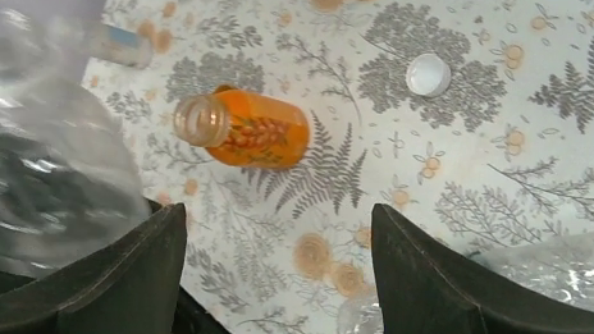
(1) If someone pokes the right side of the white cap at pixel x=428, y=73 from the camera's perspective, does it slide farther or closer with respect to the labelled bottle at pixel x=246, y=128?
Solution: closer
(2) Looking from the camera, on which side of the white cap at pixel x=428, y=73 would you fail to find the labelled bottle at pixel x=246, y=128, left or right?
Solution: right
